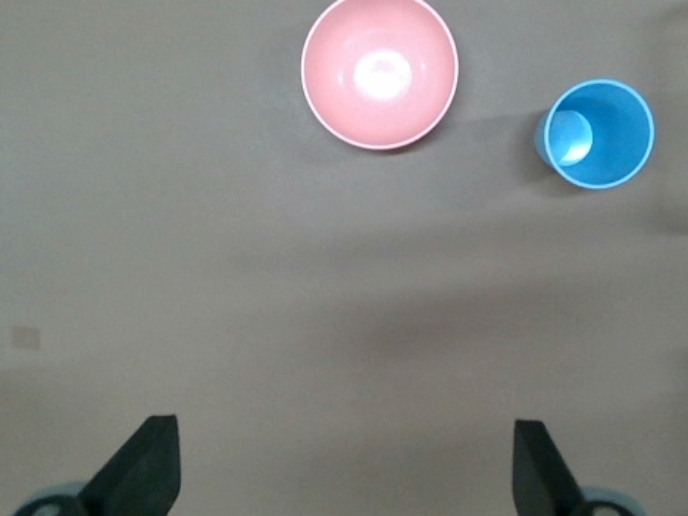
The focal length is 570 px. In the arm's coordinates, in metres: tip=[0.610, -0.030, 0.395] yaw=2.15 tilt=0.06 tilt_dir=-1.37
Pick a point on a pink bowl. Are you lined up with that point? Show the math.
Pink bowl: at (380, 52)
Where the gripper would land: (396, 246)
Offset right in the image ≈ -0.012 m
Offset up in the image ≈ 0.184 m
Image right, in the arm's axes = (cos(yaw), sin(yaw)) = (cos(2.15), sin(2.15)) = (-0.547, 0.837)
Image up, in the arm's axes = (-sin(yaw), cos(yaw)) = (-0.837, -0.547)
Move = offset right * image right + offset up * image up = -0.012 * (-0.547, 0.837) + 0.184 * (-0.837, -0.547) = (-0.147, -0.111) m
Target = tip + move = (0.610, -0.030) + (-0.147, -0.111) = (0.463, -0.141) m
Distance to move = sqrt((-0.147)^2 + (-0.111)^2) = 0.184 m
Lined up (within 0.02 m)? 0.184 >= 0.02, so no
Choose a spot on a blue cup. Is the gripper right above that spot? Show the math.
Blue cup: at (596, 134)
Where the gripper would land: (396, 246)
Offset right in the image ≈ 0.187 m
Offset up in the image ≈ 0.106 m
Image right, in the arm's axes = (cos(yaw), sin(yaw)) = (cos(2.15), sin(2.15)) = (-0.547, 0.837)
Image up, in the arm's axes = (-sin(yaw), cos(yaw)) = (-0.837, -0.547)
Move = offset right * image right + offset up * image up = 0.187 * (-0.547, 0.837) + 0.106 * (-0.837, -0.547) = (-0.191, 0.099) m
Target = tip + move = (0.610, -0.030) + (-0.191, 0.099) = (0.419, 0.069) m
Distance to move = sqrt((-0.191)^2 + 0.099^2) = 0.215 m
Lined up (within 0.02 m)? 0.215 >= 0.02, so no
